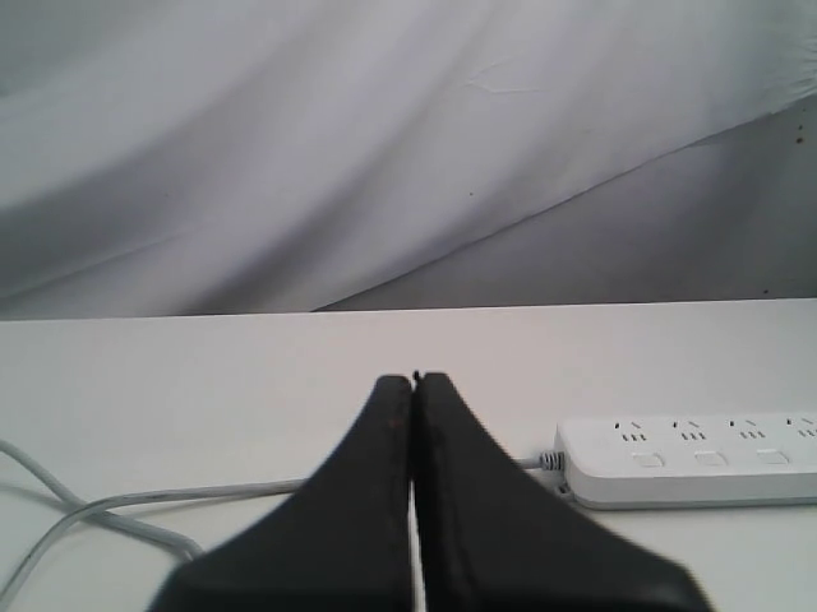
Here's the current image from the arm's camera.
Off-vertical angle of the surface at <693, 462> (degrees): 89
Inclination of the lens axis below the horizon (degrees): 24
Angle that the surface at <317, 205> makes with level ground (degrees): 90
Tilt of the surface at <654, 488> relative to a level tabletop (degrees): 87
